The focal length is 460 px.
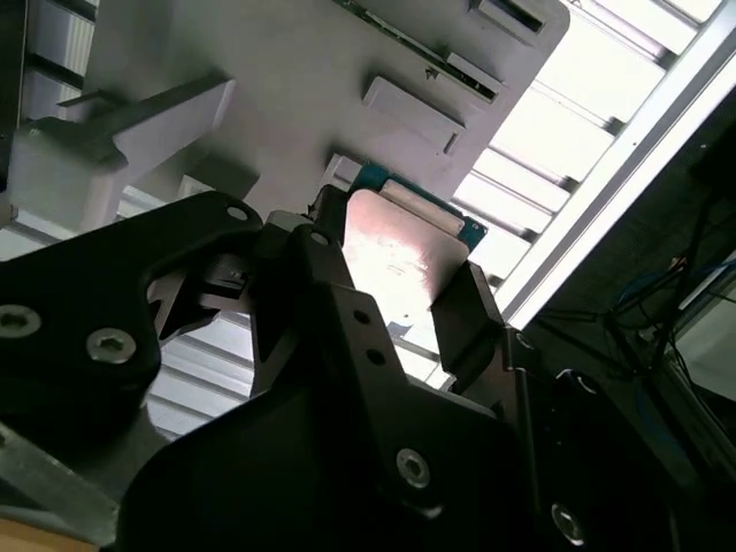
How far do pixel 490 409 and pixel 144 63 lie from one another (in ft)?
0.850

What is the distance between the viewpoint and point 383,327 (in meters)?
0.087

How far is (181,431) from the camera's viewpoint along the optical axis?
418 millimetres

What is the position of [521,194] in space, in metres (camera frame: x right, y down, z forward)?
(0.097, -0.049, 0.284)

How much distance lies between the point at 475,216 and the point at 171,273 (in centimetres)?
23.7

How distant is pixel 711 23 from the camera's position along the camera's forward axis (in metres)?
0.229

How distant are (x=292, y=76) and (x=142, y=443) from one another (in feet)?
0.745

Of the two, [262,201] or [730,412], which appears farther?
[730,412]

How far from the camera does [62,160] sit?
134mm

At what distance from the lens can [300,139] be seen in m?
0.266

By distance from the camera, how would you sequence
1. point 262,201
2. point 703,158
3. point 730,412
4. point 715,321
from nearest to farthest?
1. point 262,201
2. point 703,158
3. point 715,321
4. point 730,412

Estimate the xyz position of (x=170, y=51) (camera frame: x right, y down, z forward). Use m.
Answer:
(-0.106, -0.121, 0.245)

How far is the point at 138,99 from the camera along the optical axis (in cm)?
26.0

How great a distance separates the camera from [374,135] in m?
0.262

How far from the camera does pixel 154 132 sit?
18.1 cm

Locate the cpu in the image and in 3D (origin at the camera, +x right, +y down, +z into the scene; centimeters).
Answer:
(406, 259), at (1.3, -0.5, 14.6)

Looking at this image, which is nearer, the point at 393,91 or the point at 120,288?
the point at 120,288

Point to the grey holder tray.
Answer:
(288, 82)

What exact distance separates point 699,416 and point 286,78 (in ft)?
3.749
